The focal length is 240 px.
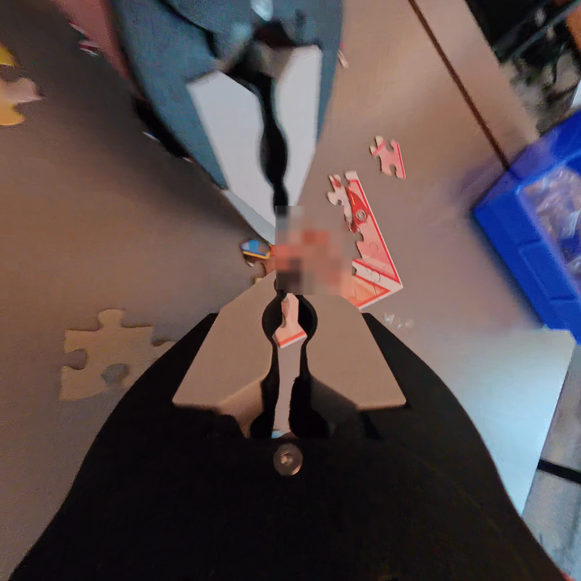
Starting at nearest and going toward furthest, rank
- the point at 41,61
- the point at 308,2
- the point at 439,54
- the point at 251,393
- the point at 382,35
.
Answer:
the point at 251,393, the point at 308,2, the point at 41,61, the point at 382,35, the point at 439,54

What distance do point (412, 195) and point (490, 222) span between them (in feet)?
0.351

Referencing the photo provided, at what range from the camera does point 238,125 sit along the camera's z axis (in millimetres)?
100

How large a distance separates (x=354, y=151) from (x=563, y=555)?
7.777 ft

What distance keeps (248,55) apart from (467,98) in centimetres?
39.9

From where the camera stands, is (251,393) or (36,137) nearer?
(251,393)

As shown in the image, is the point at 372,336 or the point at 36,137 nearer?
the point at 372,336

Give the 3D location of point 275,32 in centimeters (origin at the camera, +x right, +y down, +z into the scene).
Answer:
(-0.6, -10.1, 9.6)

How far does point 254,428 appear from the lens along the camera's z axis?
0.495ft

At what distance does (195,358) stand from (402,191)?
0.260 m

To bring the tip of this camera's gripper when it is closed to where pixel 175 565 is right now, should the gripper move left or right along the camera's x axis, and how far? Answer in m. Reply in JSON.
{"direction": "left", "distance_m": 0.018}

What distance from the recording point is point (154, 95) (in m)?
0.079

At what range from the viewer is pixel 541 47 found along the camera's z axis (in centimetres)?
138.3

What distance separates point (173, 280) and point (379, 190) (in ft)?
0.667

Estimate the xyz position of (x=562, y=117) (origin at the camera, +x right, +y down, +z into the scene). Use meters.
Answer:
(2.981, -1.895, 2.675)

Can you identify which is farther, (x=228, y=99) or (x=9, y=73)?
(x=9, y=73)

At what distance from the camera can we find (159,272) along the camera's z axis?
0.481ft

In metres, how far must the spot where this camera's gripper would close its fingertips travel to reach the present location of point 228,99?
0.087

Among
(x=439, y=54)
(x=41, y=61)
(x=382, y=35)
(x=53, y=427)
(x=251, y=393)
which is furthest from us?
(x=439, y=54)

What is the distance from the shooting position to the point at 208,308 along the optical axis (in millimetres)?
154

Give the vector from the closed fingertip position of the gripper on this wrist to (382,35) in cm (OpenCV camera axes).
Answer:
(10.9, -28.8, 13.8)

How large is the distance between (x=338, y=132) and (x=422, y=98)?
163 millimetres

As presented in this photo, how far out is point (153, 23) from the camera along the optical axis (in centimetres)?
7.0

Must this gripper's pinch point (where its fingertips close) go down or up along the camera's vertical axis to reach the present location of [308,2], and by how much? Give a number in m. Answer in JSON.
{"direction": "up", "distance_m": 0.091}

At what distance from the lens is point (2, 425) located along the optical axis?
0.358 feet

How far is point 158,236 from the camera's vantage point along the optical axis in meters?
0.150

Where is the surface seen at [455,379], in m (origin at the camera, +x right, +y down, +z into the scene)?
(0.156, 0.084, 0.231)
